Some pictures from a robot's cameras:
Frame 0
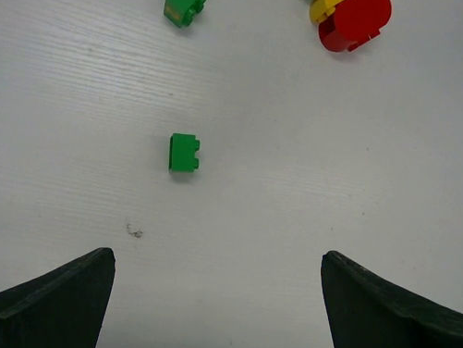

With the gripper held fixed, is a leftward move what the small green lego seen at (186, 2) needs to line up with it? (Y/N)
N
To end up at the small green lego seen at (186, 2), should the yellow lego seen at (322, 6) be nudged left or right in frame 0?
Left
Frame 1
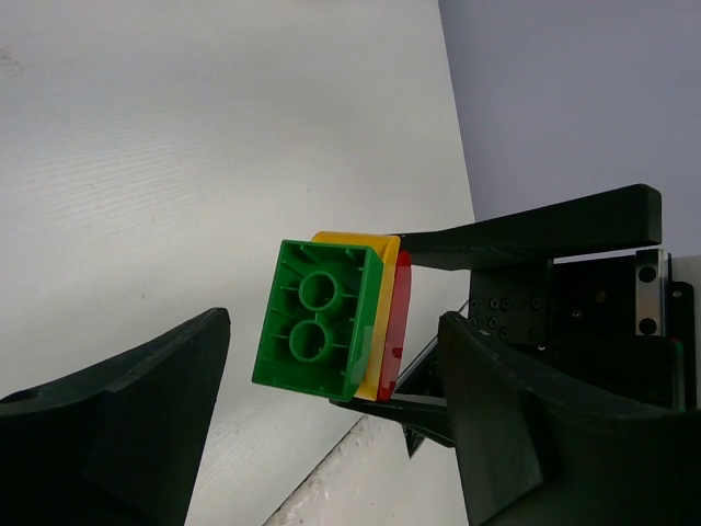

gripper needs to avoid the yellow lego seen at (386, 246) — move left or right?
Left
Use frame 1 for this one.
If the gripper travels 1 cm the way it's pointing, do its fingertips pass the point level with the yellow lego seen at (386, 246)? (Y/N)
N
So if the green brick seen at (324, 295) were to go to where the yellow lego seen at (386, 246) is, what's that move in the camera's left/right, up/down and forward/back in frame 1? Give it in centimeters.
Right 2.1 cm, up 1.7 cm, forward 1.5 cm
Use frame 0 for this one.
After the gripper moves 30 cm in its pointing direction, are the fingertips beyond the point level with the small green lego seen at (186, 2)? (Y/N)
Y
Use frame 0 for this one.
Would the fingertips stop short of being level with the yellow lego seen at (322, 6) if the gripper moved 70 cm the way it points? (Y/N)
N
